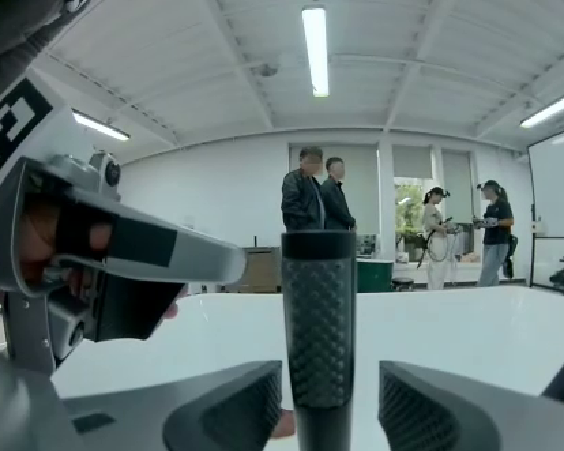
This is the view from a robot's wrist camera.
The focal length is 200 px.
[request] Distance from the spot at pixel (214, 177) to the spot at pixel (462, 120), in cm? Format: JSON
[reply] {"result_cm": 429.2}
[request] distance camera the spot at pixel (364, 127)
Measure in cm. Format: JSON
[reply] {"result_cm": 298.6}
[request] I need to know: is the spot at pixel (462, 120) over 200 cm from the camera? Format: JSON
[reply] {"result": true}
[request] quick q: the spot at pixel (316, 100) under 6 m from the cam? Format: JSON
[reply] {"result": true}
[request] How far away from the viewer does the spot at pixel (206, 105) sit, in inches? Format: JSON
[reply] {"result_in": 115.9}
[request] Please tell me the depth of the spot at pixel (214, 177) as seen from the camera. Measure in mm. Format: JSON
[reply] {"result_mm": 3669}
